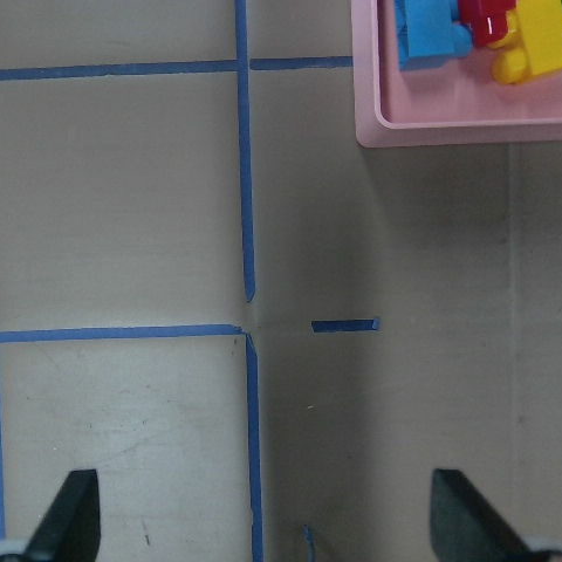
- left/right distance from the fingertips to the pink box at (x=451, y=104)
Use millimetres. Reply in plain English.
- Roughly 186 millimeters right for the pink box at (x=451, y=104).
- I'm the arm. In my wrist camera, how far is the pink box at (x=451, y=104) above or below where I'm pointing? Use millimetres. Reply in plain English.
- 180 millimeters up in the tool frame.
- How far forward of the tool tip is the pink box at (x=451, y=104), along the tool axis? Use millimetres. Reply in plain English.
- About 351 millimeters, forward only.
